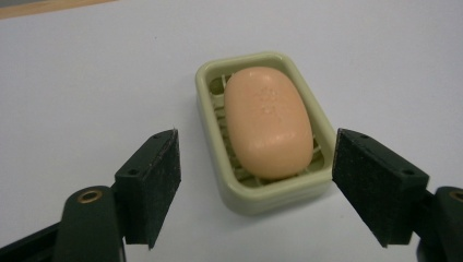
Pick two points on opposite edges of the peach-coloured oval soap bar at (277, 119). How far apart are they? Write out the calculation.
True span ≈ 5.7 cm
Opposite edges: (228, 132), (306, 112)
Apparent span = √((306 − 228)² + (132 − 112)²) = 81 px
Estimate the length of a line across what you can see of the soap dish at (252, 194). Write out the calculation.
True span ≈ 8.8 cm
Opposite edges: (208, 143), (325, 114)
Apparent span = √((325 − 208)² + (143 − 114)²) = 121 px
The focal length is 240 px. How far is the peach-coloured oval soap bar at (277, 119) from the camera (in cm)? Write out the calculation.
Depth = focal length × true span ÷ apparent span = 240 × 5.7 ÷ 81 = 16.9 cm
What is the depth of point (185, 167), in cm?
18.5
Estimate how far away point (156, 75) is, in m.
0.235
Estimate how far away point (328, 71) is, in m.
0.241
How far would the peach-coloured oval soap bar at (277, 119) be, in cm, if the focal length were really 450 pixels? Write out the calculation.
Depth = focal length × true span ÷ apparent span = 450 × 5.7 ÷ 81 = 31.7 cm
